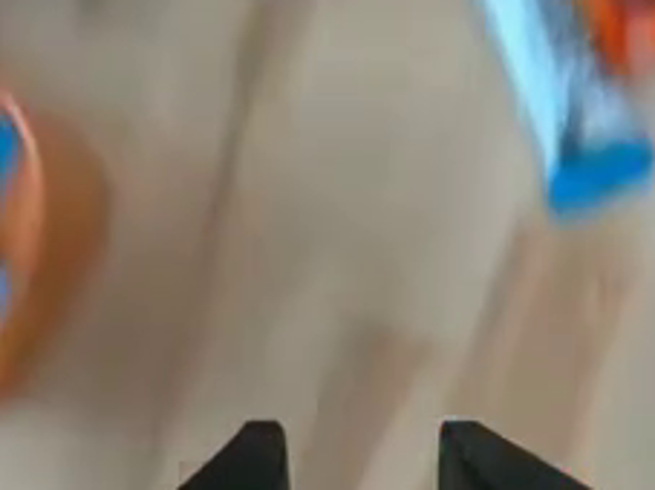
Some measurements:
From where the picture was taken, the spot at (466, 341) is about 32 centimeters away.
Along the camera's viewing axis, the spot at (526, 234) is 32 centimeters out.
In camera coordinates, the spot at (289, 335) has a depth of 33 centimeters.
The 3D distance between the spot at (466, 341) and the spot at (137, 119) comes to 14 centimeters.
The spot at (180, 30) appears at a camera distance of 34 centimeters.
